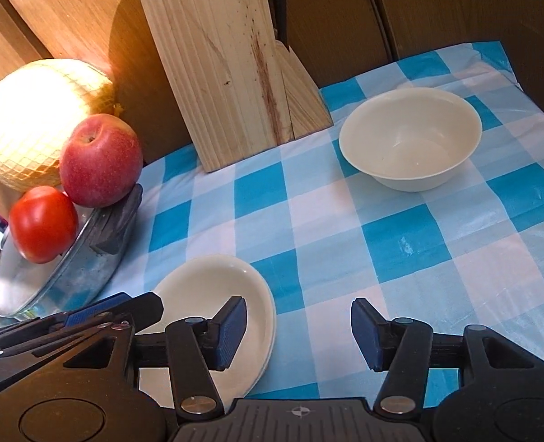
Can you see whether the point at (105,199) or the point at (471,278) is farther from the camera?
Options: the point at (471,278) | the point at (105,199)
the point at (105,199)
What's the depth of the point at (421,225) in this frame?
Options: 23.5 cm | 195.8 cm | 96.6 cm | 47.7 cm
23.5 cm
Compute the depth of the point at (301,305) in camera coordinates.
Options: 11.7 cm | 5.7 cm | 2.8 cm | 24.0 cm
24.0 cm
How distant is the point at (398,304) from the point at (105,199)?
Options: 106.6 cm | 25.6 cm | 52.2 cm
25.6 cm
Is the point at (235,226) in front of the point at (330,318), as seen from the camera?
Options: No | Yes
No
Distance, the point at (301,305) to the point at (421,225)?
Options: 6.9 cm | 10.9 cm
10.9 cm
